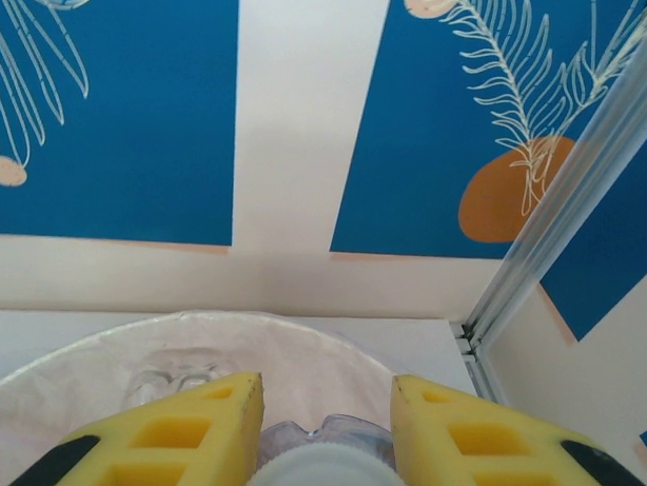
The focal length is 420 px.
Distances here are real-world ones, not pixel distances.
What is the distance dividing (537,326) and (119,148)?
55.5cm

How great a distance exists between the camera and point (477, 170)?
476 mm

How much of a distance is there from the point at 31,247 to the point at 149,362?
0.37 meters

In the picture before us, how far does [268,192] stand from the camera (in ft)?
1.53

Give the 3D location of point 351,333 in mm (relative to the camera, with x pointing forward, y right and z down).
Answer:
(605, 41, 132)

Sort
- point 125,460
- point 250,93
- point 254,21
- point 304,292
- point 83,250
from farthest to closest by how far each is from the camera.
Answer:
point 304,292, point 83,250, point 250,93, point 254,21, point 125,460

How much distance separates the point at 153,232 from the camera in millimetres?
488

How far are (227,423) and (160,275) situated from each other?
0.51 metres

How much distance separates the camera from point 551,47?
38.9cm

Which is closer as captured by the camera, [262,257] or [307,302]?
[262,257]

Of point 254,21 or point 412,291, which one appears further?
point 412,291

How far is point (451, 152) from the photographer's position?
455 millimetres

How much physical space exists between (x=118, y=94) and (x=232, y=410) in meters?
0.39

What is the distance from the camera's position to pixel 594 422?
0.46 m

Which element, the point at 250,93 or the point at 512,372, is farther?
the point at 512,372

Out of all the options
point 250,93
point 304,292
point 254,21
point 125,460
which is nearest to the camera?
point 125,460

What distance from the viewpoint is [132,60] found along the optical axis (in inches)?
14.09

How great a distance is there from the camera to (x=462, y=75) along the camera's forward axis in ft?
1.30

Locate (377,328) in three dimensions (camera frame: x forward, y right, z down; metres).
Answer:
(0.621, 0.081, 0.128)

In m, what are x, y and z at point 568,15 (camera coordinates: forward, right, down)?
(0.371, 0.220, -0.205)

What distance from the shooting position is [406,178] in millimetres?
473

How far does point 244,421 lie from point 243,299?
0.52m

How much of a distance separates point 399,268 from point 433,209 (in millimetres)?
105
